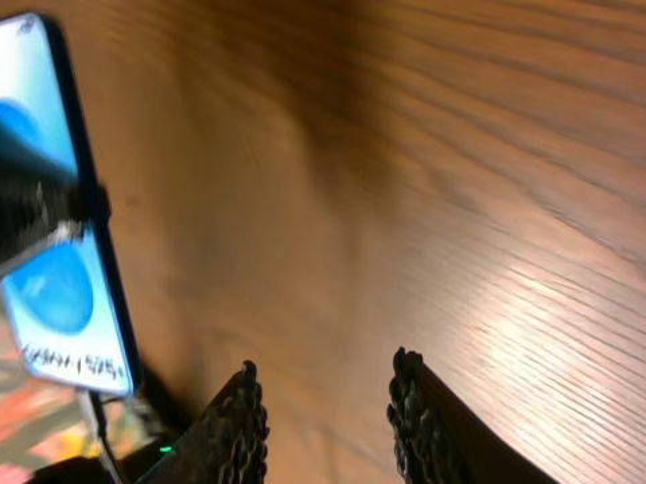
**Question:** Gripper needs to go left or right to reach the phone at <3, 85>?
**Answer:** Left

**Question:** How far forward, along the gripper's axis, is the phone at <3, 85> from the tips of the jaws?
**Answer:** 9.9 centimeters

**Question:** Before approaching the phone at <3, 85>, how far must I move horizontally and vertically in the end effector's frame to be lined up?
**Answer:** Left by 11.7 centimeters; up by 5.7 centimeters

